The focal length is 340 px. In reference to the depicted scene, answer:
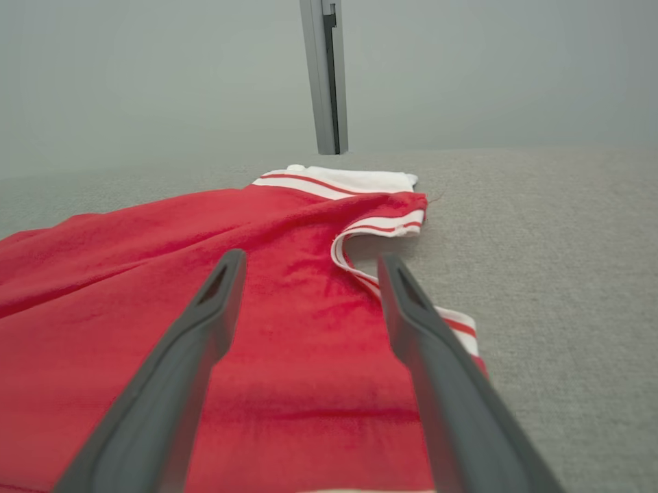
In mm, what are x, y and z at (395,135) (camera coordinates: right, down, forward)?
(130, -217, 655)

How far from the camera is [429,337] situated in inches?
3.09

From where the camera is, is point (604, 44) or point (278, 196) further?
point (604, 44)

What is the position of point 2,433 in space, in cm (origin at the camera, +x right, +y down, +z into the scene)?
(-16.2, 9.3, 15.3)

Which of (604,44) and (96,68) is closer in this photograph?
(604,44)

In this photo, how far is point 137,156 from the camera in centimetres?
76.2

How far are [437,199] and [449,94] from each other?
40.4cm

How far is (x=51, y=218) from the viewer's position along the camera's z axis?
32.6 centimetres

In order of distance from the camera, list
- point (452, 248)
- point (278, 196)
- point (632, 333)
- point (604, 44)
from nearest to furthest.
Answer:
point (632, 333) < point (452, 248) < point (278, 196) < point (604, 44)

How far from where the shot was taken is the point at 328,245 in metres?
0.22

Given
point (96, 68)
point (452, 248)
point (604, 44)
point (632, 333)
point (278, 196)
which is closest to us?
point (632, 333)

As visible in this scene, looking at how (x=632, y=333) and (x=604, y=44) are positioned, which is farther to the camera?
(x=604, y=44)

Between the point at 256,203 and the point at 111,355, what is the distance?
0.14 meters

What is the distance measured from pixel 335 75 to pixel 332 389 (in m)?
0.59

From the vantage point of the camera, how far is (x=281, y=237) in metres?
0.23

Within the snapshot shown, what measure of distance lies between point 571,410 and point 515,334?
0.04 meters

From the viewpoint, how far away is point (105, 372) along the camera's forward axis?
175 millimetres

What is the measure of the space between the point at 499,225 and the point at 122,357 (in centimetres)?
26.1

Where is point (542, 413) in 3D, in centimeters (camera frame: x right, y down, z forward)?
(9.3, 7.3, 14.6)

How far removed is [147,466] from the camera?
51 mm

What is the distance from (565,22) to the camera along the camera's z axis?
0.51m

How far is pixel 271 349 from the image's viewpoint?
17.9cm

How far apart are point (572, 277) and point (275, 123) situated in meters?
0.59
